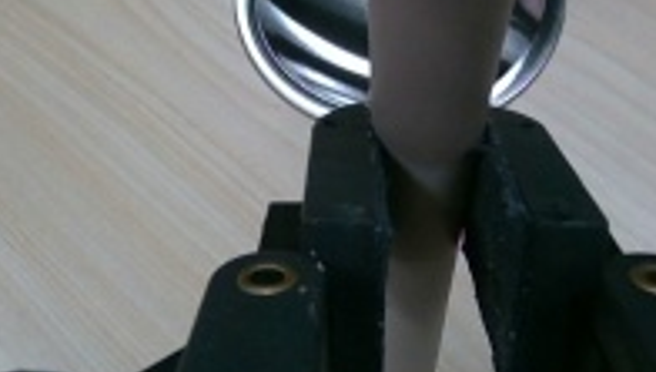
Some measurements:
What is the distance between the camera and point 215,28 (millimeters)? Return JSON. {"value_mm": 323}
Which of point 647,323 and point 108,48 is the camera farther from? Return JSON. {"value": "point 108,48"}
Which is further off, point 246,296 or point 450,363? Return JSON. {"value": "point 450,363"}
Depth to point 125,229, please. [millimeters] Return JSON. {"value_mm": 294}
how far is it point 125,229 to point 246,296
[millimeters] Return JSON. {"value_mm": 234}
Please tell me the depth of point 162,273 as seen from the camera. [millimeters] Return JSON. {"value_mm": 286}
